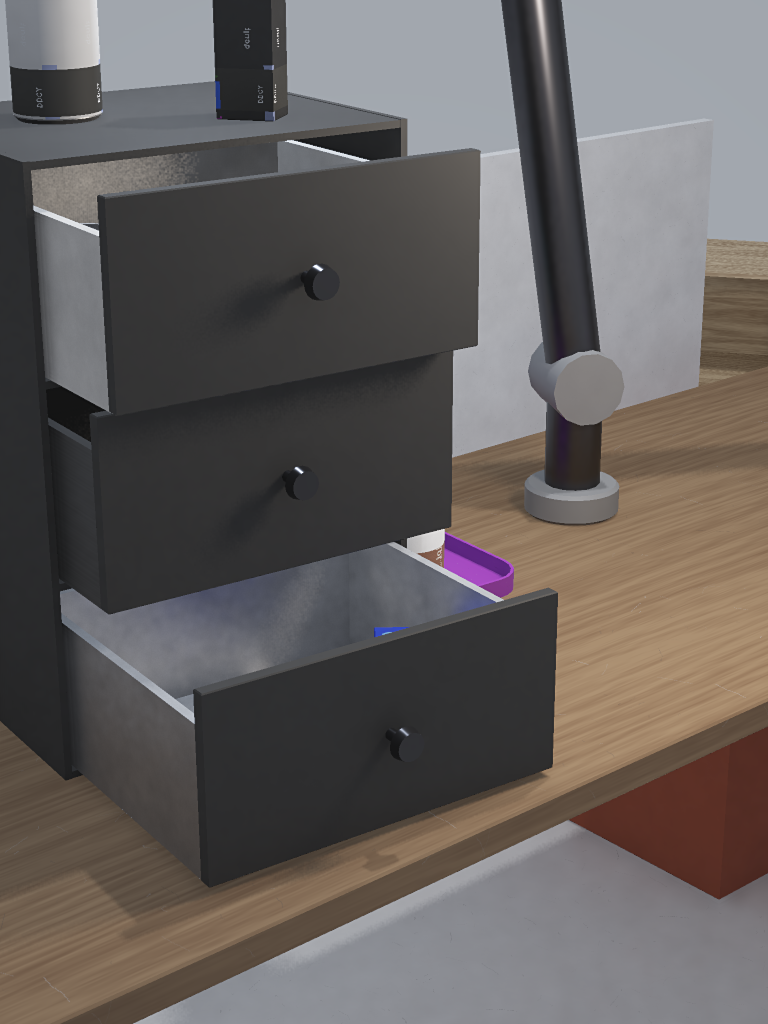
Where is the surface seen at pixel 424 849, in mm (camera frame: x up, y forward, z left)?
(-262, 1476, -31)

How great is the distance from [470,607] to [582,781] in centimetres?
17.4

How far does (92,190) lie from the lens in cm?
163.3

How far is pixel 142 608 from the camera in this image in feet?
5.426

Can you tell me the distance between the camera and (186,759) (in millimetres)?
1402

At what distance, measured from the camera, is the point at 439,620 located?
147.4 cm

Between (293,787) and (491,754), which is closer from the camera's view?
(293,787)

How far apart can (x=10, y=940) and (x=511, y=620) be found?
1.486ft

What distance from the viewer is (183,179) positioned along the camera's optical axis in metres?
1.680

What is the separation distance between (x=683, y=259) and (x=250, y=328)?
1711 mm

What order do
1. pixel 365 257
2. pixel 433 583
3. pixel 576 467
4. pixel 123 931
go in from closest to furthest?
pixel 123 931, pixel 365 257, pixel 433 583, pixel 576 467

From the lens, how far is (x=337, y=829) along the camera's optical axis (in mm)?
1466

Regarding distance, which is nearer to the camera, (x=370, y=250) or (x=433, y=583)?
(x=370, y=250)

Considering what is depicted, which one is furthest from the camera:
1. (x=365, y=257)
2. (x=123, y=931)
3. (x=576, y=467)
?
(x=576, y=467)

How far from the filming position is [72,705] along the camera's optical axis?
1565mm

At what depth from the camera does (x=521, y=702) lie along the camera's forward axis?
5.052 ft

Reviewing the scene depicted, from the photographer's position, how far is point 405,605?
1703 millimetres

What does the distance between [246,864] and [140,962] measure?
0.124m

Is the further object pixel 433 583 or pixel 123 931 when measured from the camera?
pixel 433 583

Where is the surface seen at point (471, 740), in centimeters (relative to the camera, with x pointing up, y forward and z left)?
(-18.2, 152.0, -7.0)

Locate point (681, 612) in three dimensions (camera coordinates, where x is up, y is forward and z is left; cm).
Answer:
(-10.0, 190.2, -29.7)

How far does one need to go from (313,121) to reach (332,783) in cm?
54.4

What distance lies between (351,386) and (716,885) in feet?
5.299
